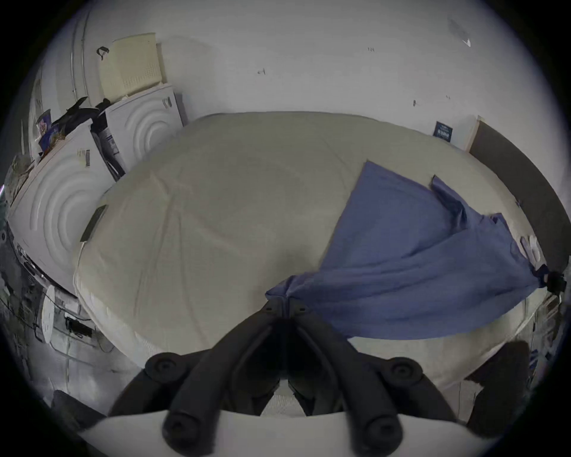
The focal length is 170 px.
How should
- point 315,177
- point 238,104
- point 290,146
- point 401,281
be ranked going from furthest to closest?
point 238,104 → point 290,146 → point 315,177 → point 401,281

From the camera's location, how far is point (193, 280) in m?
0.211

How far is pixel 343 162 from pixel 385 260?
0.285m

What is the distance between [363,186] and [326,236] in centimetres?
15.8

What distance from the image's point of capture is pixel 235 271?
0.219 m

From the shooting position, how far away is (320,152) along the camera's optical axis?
1.398 feet

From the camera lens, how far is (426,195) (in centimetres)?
27.6

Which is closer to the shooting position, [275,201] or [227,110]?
[275,201]

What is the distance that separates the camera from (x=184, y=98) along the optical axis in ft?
2.779

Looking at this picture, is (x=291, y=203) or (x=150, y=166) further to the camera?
(x=150, y=166)

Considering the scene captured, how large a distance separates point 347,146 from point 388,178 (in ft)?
0.647

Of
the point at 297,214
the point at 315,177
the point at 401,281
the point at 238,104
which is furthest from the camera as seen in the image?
the point at 238,104

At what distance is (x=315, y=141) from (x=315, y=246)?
39.3 centimetres

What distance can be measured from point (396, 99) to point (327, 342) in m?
1.252

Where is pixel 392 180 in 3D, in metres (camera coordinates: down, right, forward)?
(-0.111, 0.241, 0.324)

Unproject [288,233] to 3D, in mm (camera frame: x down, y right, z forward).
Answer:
(6, 4, 254)

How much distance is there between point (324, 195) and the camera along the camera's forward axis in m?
0.304

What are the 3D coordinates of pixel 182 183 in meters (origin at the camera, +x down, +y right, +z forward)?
(-0.117, -0.261, 0.365)

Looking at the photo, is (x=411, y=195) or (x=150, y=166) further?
(x=150, y=166)

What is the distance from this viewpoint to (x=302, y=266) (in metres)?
0.218

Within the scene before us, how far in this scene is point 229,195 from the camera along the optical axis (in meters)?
0.318

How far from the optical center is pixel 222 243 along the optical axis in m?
0.248

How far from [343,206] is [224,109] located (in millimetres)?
1137
